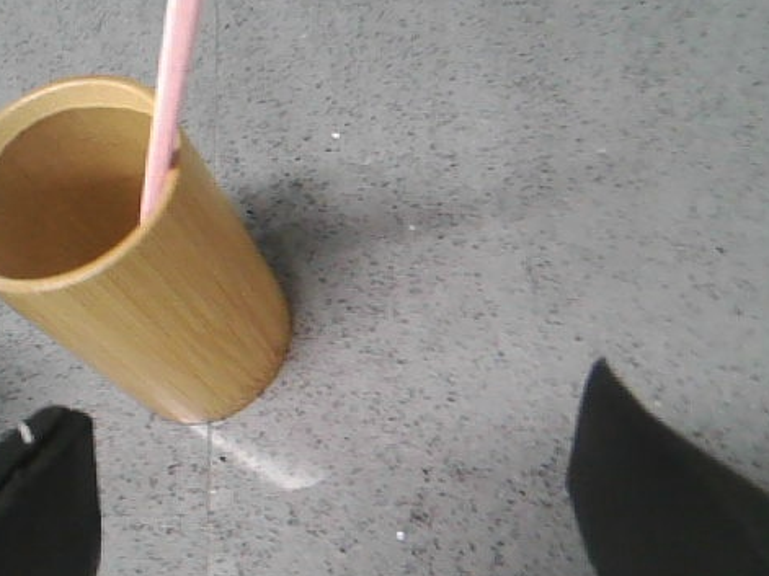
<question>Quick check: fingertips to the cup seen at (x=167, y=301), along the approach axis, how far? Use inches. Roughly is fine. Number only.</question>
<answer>5</answer>
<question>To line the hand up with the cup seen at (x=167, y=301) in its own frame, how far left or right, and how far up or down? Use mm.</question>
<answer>51 left / 40 down</answer>
